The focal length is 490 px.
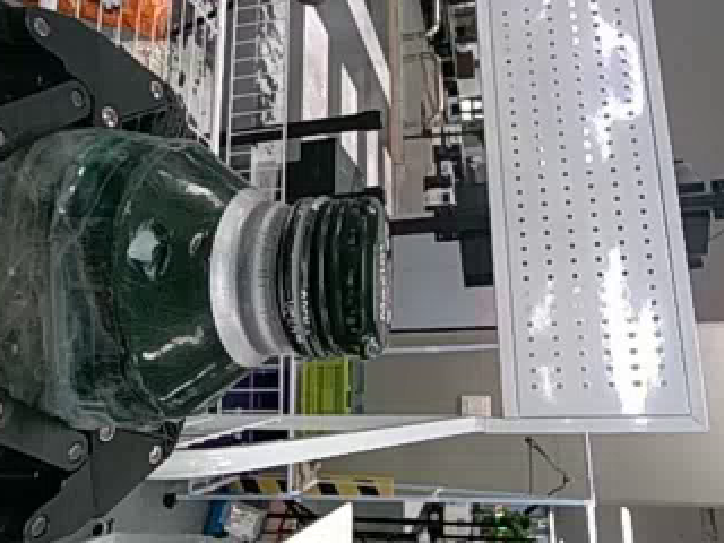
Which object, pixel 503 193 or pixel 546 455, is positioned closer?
pixel 503 193

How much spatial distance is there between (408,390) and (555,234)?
1.71m

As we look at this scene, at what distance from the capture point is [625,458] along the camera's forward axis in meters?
1.87

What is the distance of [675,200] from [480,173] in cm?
927.4

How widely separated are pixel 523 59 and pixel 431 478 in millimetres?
1834

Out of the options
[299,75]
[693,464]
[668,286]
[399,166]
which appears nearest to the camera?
[668,286]

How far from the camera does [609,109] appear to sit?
52.5 cm

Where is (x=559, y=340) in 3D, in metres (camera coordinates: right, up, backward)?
(0.198, -0.069, -0.482)

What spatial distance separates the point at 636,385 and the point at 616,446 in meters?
1.72

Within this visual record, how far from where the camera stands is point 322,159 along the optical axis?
258.5 cm

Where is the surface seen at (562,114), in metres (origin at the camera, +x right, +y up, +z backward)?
(0.223, 0.175, -0.535)

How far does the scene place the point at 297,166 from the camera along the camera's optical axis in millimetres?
2601

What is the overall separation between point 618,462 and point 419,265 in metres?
1.13

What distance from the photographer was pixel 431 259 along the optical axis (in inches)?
86.71

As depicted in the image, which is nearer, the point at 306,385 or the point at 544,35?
the point at 544,35

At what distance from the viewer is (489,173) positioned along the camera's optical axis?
0.54 metres

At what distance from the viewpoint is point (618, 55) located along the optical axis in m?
0.53

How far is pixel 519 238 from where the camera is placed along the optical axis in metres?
0.52

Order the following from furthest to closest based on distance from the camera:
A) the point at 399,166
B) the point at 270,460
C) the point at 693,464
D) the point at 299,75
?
the point at 399,166 > the point at 299,75 > the point at 693,464 > the point at 270,460

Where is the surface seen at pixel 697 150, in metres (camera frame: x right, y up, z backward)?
(1.674, 0.604, -2.354)

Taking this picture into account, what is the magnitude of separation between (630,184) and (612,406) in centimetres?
23.0

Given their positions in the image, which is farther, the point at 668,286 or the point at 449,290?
the point at 449,290

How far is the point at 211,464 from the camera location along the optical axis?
29.1cm
